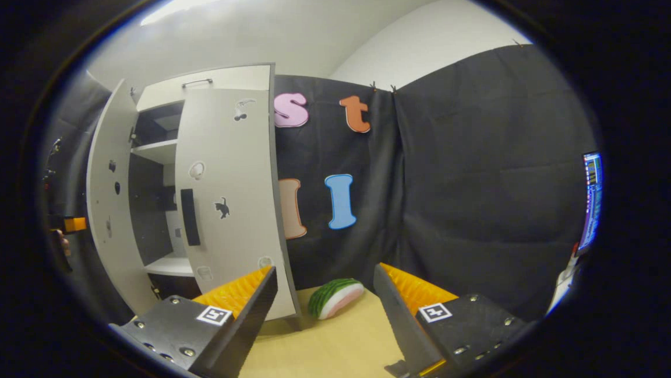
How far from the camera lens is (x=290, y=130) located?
2.831 ft

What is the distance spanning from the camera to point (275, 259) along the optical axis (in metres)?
0.47

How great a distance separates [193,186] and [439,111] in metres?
1.15

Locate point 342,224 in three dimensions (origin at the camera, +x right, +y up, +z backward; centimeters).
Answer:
(3.7, -21.8, -98.0)

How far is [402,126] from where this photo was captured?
110.5 centimetres

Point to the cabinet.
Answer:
[162,170]

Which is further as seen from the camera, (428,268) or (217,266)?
(428,268)

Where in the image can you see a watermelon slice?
(335,297)

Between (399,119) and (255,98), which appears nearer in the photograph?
(255,98)

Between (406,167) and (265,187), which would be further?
(406,167)

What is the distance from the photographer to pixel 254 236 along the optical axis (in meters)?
0.45

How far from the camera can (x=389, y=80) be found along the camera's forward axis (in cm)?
116.7

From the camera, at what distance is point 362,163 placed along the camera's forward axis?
1028 mm

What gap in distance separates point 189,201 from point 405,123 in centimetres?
120.5

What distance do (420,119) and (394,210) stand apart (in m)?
0.65

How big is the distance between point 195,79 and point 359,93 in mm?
942

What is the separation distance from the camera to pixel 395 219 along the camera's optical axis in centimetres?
110.5

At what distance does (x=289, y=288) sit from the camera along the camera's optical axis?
0.48 meters

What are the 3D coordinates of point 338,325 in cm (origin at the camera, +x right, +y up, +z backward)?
(2.4, -67.6, -61.3)
